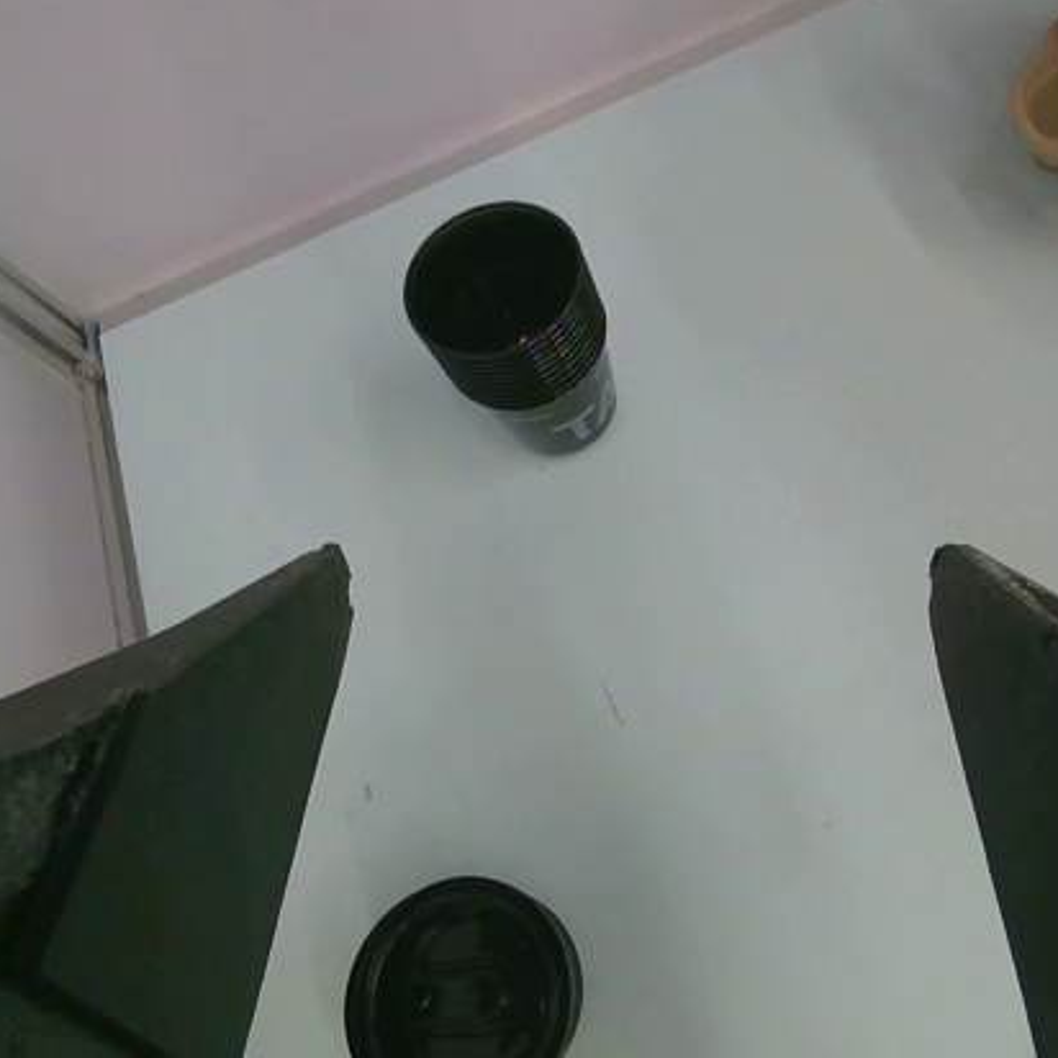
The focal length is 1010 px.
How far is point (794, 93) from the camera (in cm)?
68.2
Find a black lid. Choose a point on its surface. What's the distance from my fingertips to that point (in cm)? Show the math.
Where the fingertips would meet: pixel (633, 569), depth ≈ 14.9 cm
Black lid: pixel (468, 969), depth ≈ 42.3 cm
Forward = object depth − fingertip depth = 42.3 − 14.9 = 27.4 cm
Right of the fingertips ≈ -7.3 cm
Down from the fingertips ≈ 20.3 cm
Straight-line distance = √(forward² + right² + down²) = √(27.4² + (-7.3)² + 20.3²) = 34.9 cm
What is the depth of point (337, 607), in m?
0.14
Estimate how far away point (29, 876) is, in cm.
7.2
